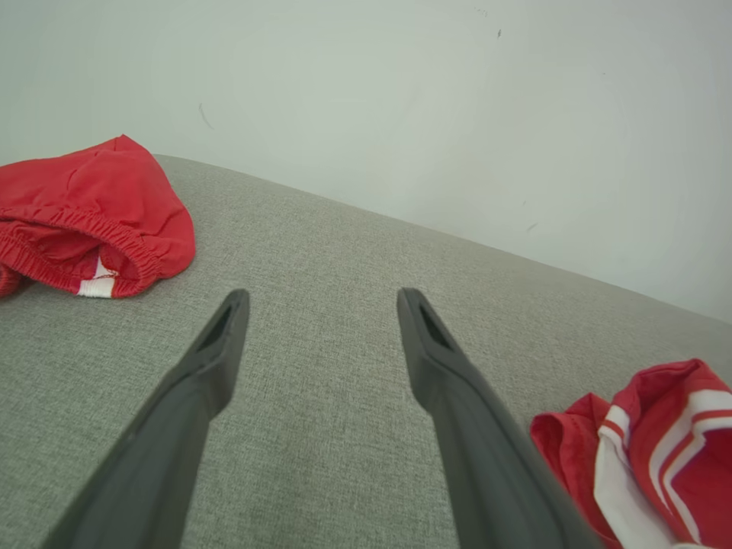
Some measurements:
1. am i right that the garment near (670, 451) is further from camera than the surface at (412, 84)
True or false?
false
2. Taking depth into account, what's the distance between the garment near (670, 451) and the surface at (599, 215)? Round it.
around 52 cm
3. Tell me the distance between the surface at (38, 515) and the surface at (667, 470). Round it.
around 27 cm
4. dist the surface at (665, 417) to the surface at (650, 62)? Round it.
around 53 cm
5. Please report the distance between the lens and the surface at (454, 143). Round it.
around 57 cm
